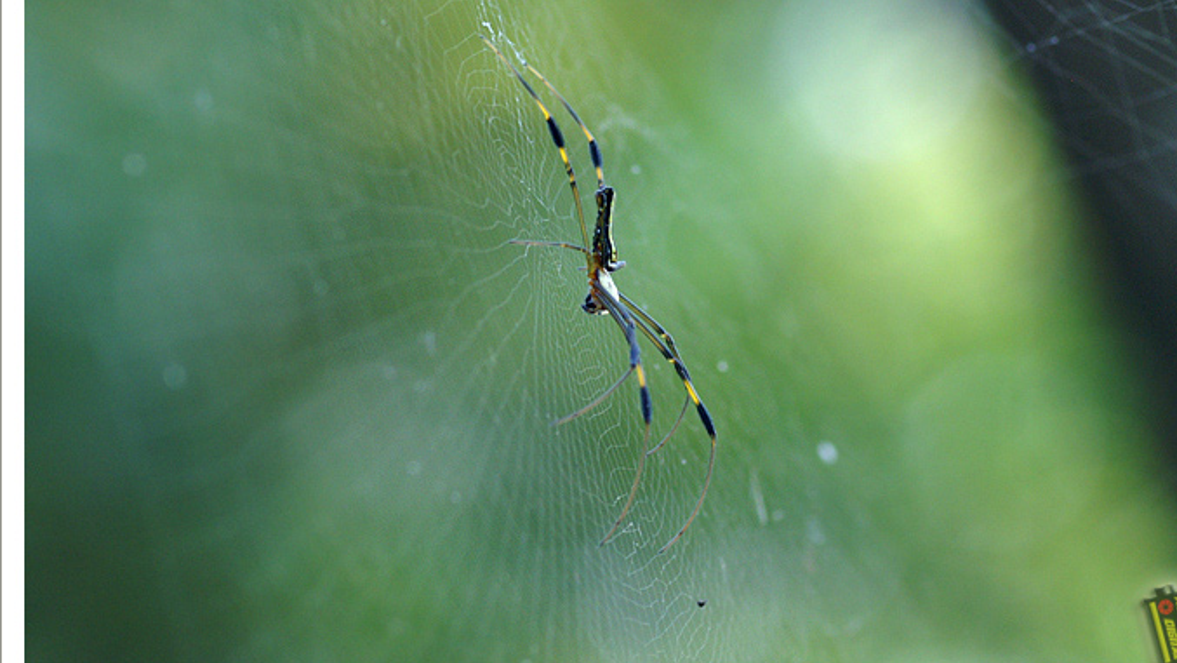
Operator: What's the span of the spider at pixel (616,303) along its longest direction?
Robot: 10.0 cm
